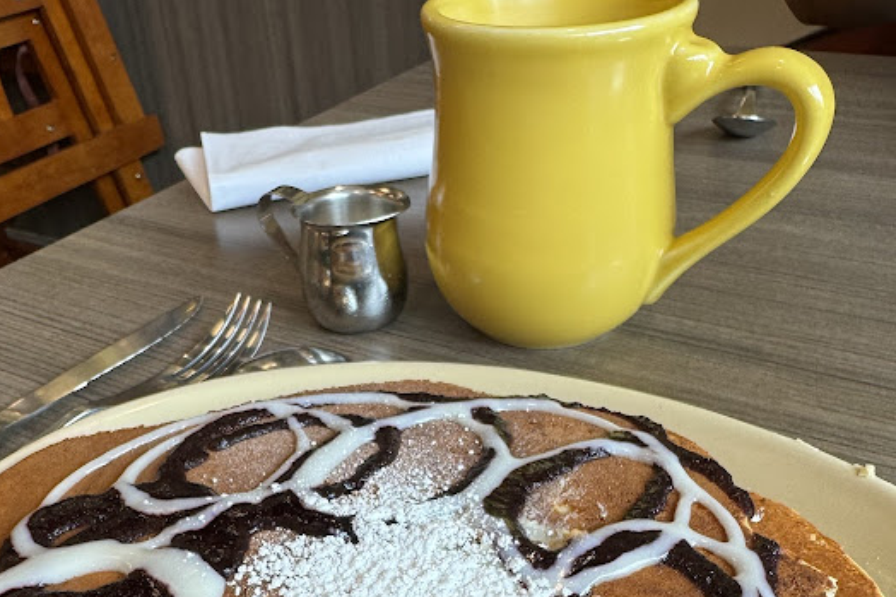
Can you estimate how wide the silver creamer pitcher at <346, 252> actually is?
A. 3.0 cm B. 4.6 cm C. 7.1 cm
C
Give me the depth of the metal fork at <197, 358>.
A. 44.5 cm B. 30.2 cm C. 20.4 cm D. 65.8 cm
D
